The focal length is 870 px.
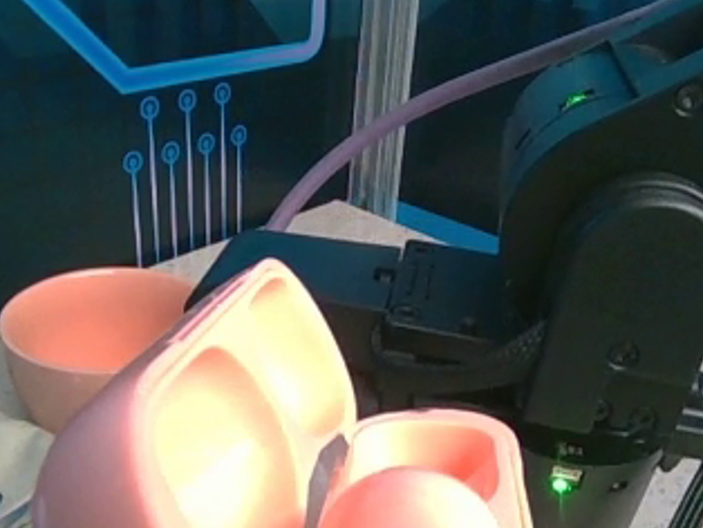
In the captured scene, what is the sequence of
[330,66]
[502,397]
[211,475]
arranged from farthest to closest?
[330,66], [502,397], [211,475]

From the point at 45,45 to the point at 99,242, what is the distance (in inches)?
6.01

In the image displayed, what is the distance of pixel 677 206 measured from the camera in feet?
0.509

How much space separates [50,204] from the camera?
2.102 ft

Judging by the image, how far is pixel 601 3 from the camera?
0.717 meters

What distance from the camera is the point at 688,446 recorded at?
20.9 centimetres

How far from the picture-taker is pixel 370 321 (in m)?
0.206

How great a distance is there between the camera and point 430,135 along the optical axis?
864 mm

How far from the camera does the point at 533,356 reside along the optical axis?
0.590 ft

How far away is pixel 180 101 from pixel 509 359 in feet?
1.844

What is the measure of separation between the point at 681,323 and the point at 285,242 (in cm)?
10.6

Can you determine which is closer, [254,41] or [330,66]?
[254,41]

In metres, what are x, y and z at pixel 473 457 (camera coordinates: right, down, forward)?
(0.013, 0.021, 0.093)

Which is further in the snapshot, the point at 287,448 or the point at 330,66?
the point at 330,66

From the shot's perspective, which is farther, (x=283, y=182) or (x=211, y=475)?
(x=283, y=182)

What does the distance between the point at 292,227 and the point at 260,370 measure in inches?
28.54

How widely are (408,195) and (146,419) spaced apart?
848 mm

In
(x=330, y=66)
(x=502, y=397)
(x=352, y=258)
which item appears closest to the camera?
(x=502, y=397)

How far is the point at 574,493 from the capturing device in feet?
0.671

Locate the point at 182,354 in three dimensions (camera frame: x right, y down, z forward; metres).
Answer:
(-0.014, 0.008, 0.072)

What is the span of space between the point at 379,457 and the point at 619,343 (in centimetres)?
9.1

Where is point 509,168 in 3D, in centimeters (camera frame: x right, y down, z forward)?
(3.6, -2.1, 19.6)

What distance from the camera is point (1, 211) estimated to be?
61.3 cm
